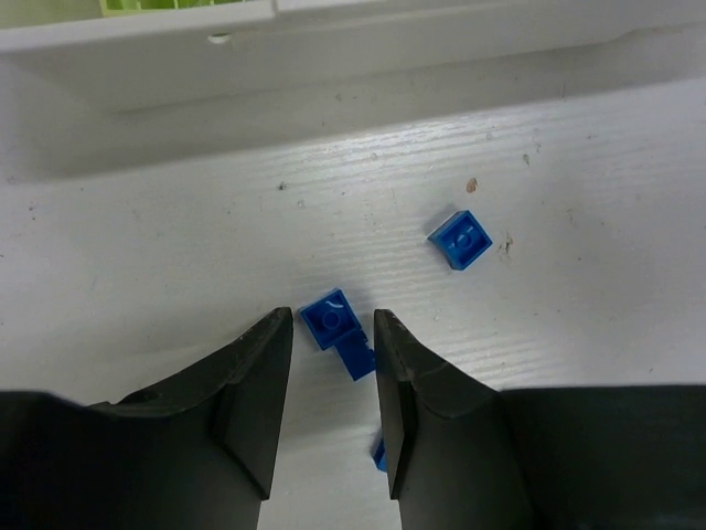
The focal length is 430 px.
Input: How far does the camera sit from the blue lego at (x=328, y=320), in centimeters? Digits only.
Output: 15.0
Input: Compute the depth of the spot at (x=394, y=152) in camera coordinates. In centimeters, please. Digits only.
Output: 15.6
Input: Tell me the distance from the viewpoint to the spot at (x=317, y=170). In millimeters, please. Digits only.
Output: 152
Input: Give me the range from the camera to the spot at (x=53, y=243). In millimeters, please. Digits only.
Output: 140
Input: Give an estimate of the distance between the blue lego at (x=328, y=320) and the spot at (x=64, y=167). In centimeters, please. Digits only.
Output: 10.0
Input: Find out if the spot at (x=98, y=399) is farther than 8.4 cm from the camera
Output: yes
